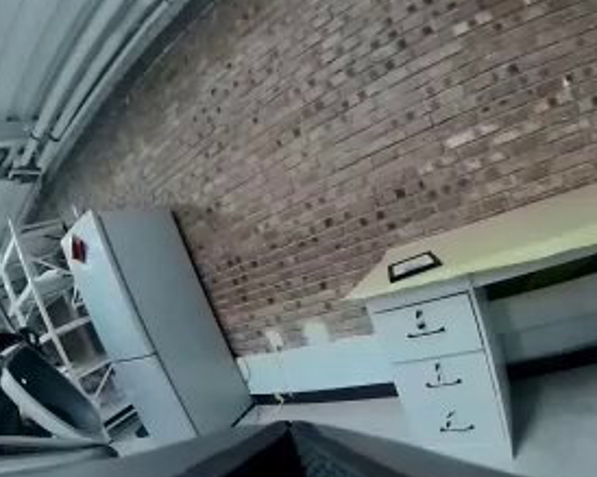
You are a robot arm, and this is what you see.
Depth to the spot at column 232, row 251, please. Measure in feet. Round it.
6
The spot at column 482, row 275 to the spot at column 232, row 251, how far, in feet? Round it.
5
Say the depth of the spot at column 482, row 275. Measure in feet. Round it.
3
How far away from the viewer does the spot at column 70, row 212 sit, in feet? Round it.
10
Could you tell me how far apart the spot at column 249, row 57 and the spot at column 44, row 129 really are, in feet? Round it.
6
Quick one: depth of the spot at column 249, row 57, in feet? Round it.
5
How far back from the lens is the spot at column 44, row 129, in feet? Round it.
7
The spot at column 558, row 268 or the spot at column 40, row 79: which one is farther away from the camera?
spot at column 40, row 79
